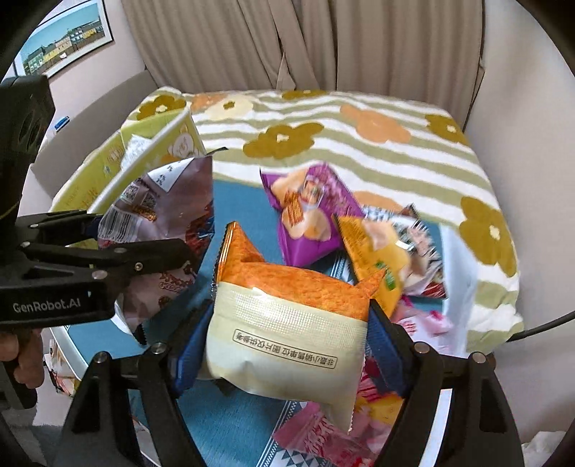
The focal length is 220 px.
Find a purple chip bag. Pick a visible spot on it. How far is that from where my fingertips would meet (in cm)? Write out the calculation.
Where the fingertips would meet: at (289, 305), depth ~ 12.9 cm
Purple chip bag: at (308, 195), depth ~ 21.9 cm
Ahead = object depth - fingertip depth = 21.9 - 12.9 = 9.0 cm
Right of the fingertips ~ 2.0 cm
Down from the fingertips ~ -8.7 cm
Straight-line distance = sqrt(ahead**2 + right**2 + down**2) = sqrt(9.0**2 + 2.0**2 + (-8.7)**2) = 12.7 cm
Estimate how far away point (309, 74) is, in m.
1.019
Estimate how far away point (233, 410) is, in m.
0.176
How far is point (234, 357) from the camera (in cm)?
7.5
